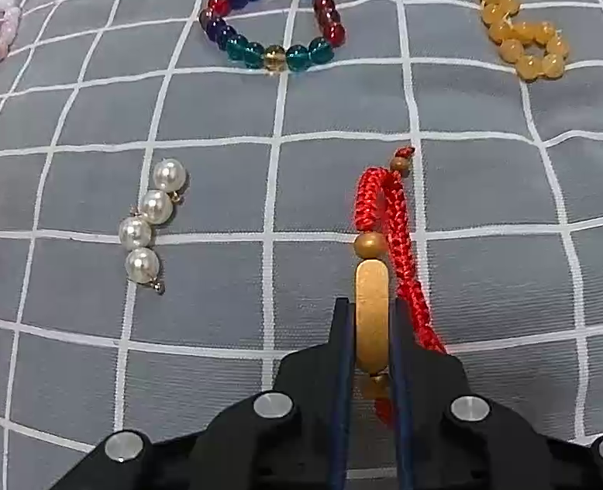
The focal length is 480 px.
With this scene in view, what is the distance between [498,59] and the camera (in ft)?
0.559

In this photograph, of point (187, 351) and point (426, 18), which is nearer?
point (187, 351)

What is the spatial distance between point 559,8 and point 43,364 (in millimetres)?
261

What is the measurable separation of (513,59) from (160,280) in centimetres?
15.9

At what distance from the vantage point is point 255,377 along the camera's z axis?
0.142 m

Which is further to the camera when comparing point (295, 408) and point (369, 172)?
point (369, 172)

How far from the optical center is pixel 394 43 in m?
0.179

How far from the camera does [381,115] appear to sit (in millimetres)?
167

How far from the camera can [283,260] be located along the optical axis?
0.153m

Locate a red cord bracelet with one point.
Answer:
(382, 202)

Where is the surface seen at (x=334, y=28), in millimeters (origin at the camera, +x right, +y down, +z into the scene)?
(12, -88, 182)

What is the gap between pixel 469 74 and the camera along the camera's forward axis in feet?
0.555

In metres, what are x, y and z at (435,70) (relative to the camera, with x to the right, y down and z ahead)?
(0.051, -0.068, 0.172)

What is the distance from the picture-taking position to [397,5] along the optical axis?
187 millimetres

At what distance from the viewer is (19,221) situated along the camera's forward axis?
17.6 cm

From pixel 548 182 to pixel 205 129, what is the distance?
0.127 m

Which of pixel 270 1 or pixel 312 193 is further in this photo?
pixel 270 1

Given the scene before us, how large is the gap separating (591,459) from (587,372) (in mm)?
82
